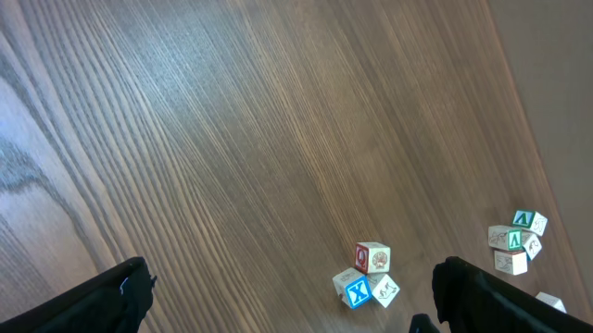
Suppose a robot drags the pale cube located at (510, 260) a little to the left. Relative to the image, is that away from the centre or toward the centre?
toward the centre
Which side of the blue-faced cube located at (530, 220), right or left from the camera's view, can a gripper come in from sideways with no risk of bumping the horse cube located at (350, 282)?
right
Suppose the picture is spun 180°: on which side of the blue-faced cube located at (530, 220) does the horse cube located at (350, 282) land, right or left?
right
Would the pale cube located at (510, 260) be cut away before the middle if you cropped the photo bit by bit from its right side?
yes
